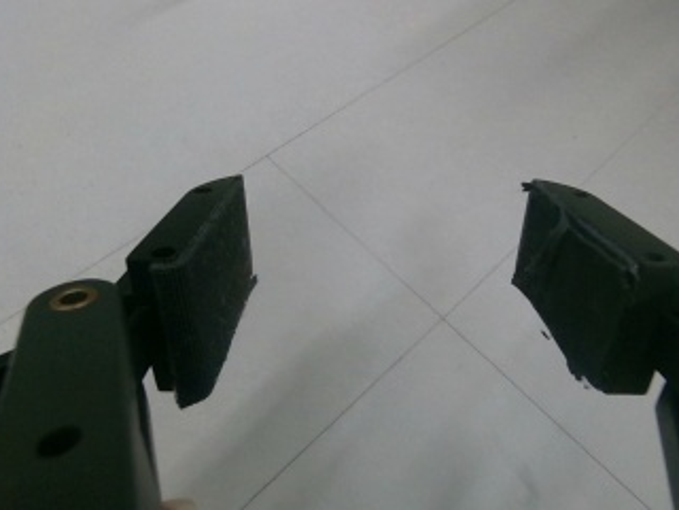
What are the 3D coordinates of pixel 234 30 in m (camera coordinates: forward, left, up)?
(0.225, 0.051, 0.109)

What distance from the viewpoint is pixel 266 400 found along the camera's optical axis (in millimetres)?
136

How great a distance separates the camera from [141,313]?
81 millimetres

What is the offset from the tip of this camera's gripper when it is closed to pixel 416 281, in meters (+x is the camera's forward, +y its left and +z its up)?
(0.047, -0.018, -0.014)

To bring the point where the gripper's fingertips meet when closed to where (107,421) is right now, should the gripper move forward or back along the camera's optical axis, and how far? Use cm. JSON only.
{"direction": "back", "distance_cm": 5.1}

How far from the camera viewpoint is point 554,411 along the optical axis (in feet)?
0.43

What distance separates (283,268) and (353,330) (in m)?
0.03

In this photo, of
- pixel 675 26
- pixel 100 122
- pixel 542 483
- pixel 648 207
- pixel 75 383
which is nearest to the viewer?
pixel 75 383

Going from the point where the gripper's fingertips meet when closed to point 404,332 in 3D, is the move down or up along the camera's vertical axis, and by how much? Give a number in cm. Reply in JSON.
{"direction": "down", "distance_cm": 2.9}

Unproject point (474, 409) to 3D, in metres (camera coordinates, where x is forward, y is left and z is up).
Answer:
(0.133, -0.039, -0.045)

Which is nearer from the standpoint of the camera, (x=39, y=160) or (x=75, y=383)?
(x=75, y=383)

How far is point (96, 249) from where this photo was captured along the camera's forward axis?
0.537 ft

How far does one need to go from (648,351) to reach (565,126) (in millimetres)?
137

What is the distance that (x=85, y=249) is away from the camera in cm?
16.4

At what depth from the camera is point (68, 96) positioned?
20.3 cm

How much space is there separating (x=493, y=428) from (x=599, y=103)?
0.487ft

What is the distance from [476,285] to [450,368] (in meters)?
0.03

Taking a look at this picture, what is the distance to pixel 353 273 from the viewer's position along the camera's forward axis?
157 millimetres

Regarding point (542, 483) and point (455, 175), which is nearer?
point (542, 483)

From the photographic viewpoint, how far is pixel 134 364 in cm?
6.9

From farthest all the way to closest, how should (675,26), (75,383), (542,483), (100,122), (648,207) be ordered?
(675,26) > (100,122) > (648,207) > (542,483) > (75,383)

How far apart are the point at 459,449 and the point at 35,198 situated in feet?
0.57

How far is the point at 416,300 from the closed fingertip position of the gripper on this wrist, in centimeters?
5.1

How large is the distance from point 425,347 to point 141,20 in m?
0.21

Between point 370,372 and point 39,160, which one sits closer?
point 370,372

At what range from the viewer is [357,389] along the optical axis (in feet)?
0.45

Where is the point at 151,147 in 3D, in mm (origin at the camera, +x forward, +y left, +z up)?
(187, 75, 43)
